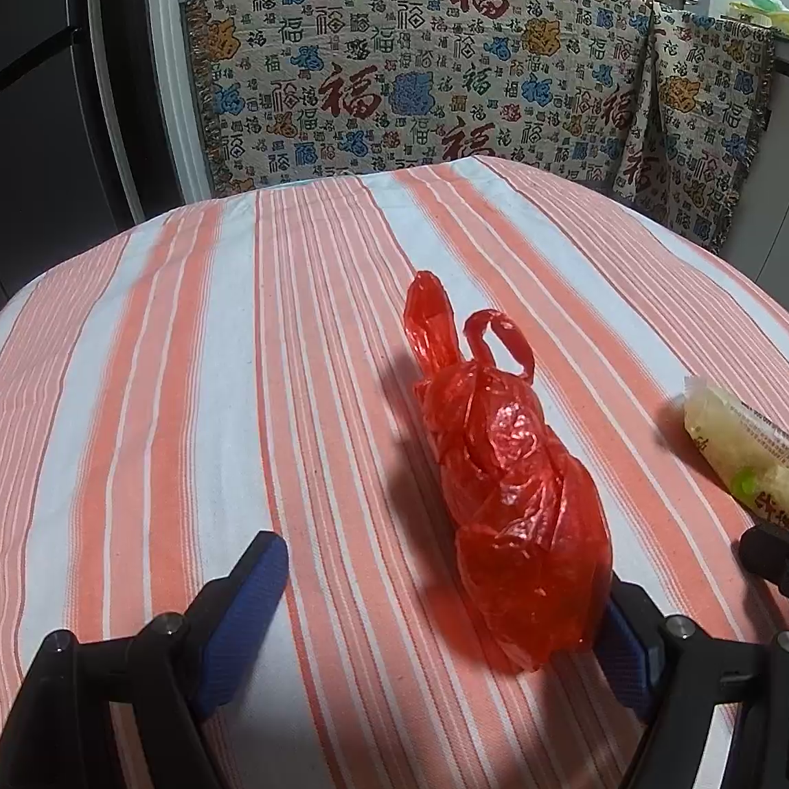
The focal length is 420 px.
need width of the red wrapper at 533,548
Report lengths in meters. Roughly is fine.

0.03 meters

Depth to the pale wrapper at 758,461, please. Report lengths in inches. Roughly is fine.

5 inches

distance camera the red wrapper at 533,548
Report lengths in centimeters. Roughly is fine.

8 centimeters

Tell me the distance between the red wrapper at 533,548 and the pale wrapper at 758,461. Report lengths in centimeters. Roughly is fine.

10 centimeters

